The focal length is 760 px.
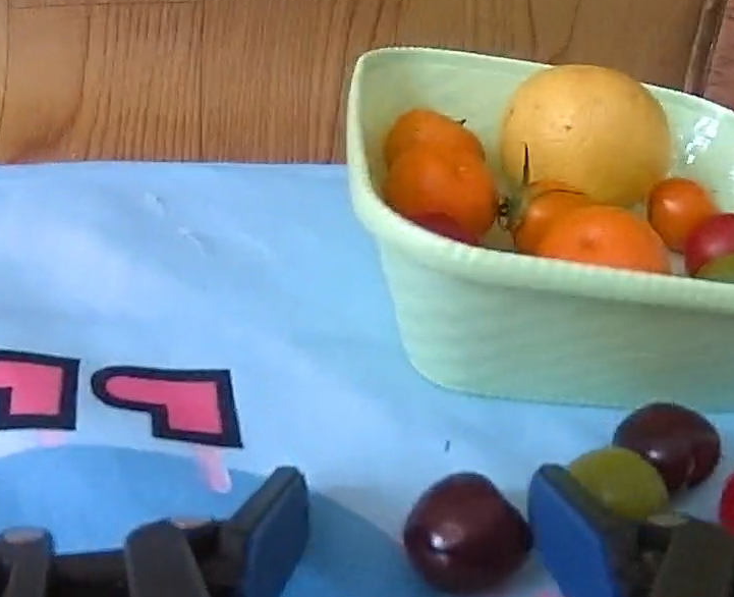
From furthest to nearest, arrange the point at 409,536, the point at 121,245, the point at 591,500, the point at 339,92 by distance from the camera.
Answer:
1. the point at 339,92
2. the point at 121,245
3. the point at 409,536
4. the point at 591,500

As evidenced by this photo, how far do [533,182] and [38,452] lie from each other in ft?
0.588

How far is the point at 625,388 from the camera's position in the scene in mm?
192

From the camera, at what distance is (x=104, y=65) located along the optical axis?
0.995 ft

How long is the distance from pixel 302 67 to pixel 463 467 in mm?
210

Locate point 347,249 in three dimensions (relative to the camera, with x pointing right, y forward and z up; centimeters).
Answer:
(-0.6, 25.1, 1.6)

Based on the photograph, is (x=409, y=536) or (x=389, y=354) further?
(x=389, y=354)

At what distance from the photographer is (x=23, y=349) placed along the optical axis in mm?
190

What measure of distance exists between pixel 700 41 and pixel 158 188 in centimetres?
27.2

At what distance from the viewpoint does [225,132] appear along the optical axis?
12.32 inches

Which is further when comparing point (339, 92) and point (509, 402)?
point (339, 92)

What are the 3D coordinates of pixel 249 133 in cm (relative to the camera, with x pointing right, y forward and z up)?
(-5.0, 31.5, 7.0)

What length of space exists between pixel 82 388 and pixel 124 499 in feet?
0.123

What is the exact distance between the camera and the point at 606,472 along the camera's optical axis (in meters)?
0.154

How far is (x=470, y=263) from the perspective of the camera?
0.525ft

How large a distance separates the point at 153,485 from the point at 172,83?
20.3cm

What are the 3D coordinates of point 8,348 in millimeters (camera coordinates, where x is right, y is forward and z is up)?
(-97, 189, -13)

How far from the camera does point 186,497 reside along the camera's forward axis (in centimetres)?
16.0

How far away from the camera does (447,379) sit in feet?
0.655

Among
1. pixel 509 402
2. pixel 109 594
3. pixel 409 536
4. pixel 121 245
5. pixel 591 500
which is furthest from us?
pixel 121 245

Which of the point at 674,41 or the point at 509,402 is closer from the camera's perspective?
the point at 509,402

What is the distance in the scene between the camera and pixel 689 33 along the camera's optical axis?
0.352 meters

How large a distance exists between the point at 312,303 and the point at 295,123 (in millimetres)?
125
